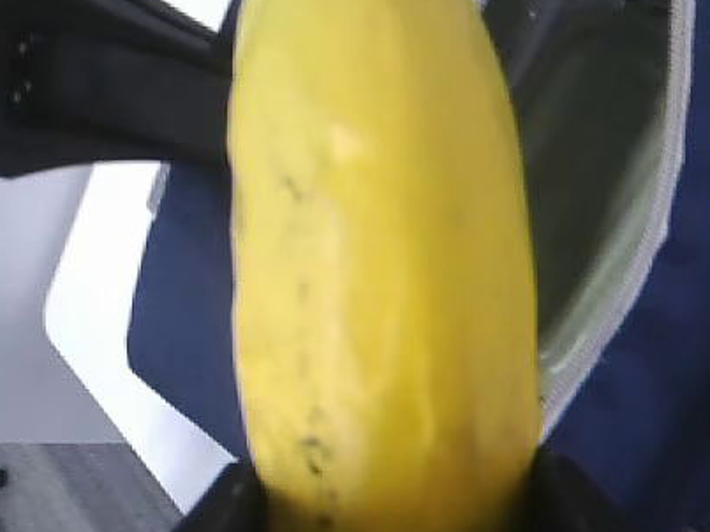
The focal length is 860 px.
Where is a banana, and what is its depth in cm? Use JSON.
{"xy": [386, 296], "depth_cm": 9.2}
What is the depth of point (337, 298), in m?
0.09
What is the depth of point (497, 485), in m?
0.10
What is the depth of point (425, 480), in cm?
9.5
